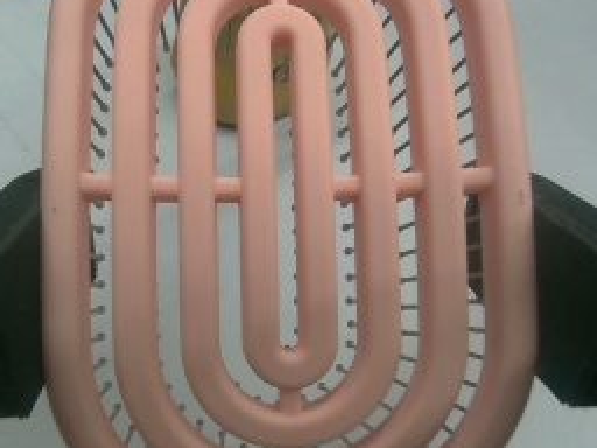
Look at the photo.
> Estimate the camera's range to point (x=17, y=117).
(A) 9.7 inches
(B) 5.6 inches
A
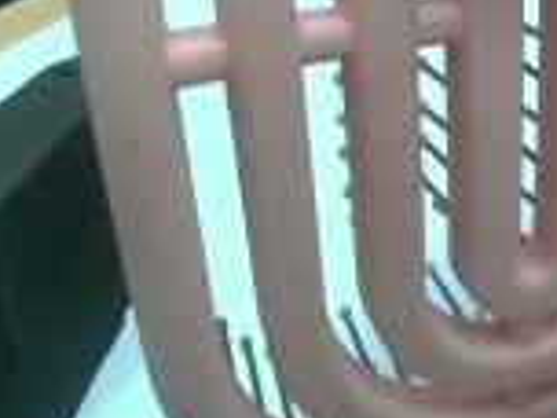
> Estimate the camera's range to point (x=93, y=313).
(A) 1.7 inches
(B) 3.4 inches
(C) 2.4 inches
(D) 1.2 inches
B
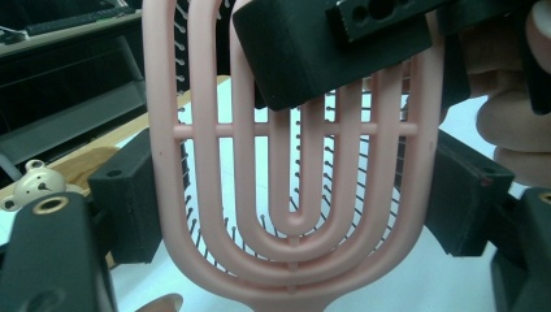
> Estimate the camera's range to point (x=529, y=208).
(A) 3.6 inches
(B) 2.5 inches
B
